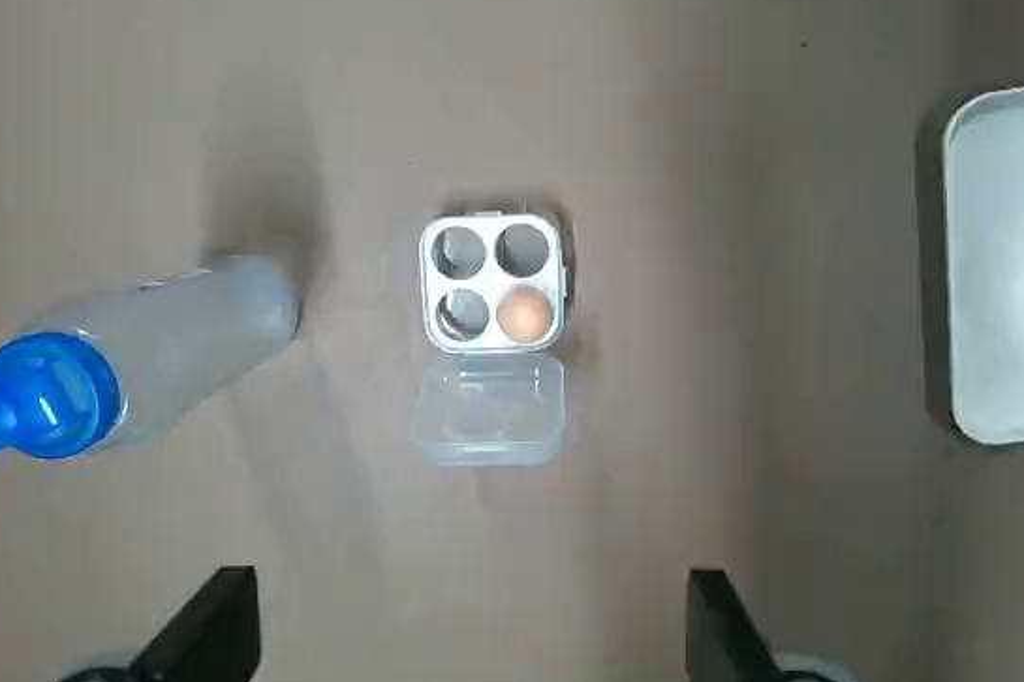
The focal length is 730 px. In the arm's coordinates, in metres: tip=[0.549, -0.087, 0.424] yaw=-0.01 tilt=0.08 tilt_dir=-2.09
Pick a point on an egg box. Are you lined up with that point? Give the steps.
Egg box: at (493, 280)
Where the gripper would land: (535, 307)
Error right in the image: about -0.032 m
Error up in the image: about 0.018 m
Image right, in the arm's axes = (cos(yaw), sin(yaw)) = (cos(-0.01), sin(-0.01)) = (1.000, -0.010)
Image up, in the arm's axes = (-sin(yaw), cos(yaw)) = (0.010, 1.000)
Move = error right * image right + error up * image up = -0.032 * (1.000, -0.010) + 0.018 * (0.010, 1.000) = (-0.032, 0.018) m
New position = tip + move = (0.549, -0.087) + (-0.032, 0.018) = (0.517, -0.069) m
Distance to move = sqrt((-0.032)^2 + 0.018^2) = 0.037 m
Lined up (within 0.02 m)? 0.037 >= 0.02, so no
